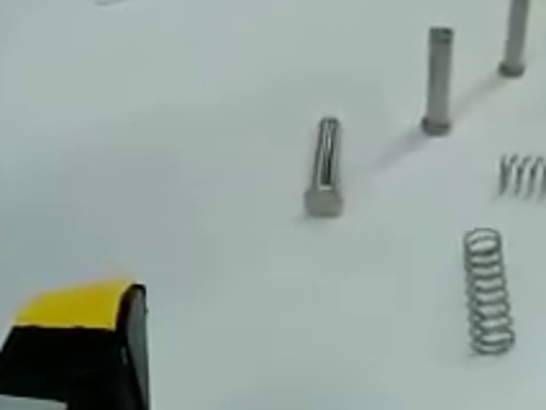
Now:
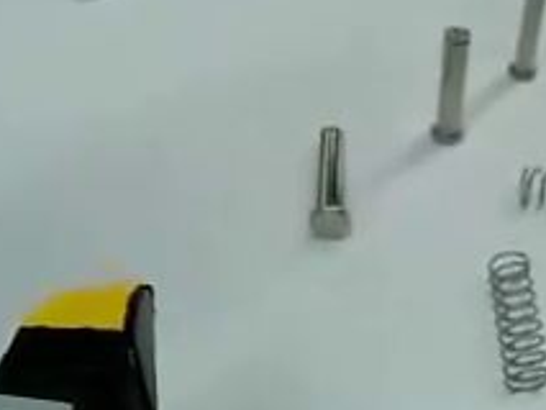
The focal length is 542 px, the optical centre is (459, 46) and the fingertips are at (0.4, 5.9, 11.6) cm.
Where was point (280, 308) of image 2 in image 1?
[274, 279]
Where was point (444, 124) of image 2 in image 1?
[433, 116]
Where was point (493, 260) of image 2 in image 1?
[468, 235]
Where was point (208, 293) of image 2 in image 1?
[202, 277]
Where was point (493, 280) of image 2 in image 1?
[467, 254]
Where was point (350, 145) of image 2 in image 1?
[345, 135]
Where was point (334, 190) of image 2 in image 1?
[328, 176]
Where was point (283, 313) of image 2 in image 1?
[276, 284]
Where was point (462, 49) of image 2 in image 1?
[446, 47]
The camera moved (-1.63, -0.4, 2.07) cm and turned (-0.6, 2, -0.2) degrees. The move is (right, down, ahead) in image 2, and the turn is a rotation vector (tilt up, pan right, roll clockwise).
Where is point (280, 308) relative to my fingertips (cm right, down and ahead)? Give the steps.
Match in image 1: (274, 279)
Lens distortion: too large to triangulate
Depth by eye ≈ 17.0 cm
Right of the camera ≈ -6.4 cm
Down from the camera ≈ 9.4 cm
Offset = (right, down, depth) − fingertips = (-6.4, 9.4, 17.0) − (0.4, 5.9, 11.6) = (-6.8, 3.5, 5.4) cm
Between the fingers? no
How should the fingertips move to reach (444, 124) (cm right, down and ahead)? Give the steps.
Match in image 1: (433, 116)
Lens distortion: small
Without the rotation = (433, 116) rotated by (0.6, -2, 0.2) degrees = (414, 110)
Shift in x = 414 − 444 = -30 px
Pixels from centre = 414 − 459 = -45 px
Depth = (focal length × move right − pixels from centre × move ahead) / shift = (542 × (-1.63) − (-45) × 2.07) / (-30) = (-883.46 − (-93.15)) / (-30) = -790.31 / (-30) = 26.3 cm
Right of the camera = (x − centre x) × depth / focal length = (444 − 459) × 26.3 / 542 = -0.7 cm
Down from the camera = (y − centre y) × depth / focal length = (124 − 46) × 26.3 / 542 = 3.8 cm
Offset = (right, down, depth) − fingertips = (-0.7, 3.8, 26.3) − (0.4, 5.9, 11.6) = (-1.1, -2.1, 14.7) cm
Between the fingers? no
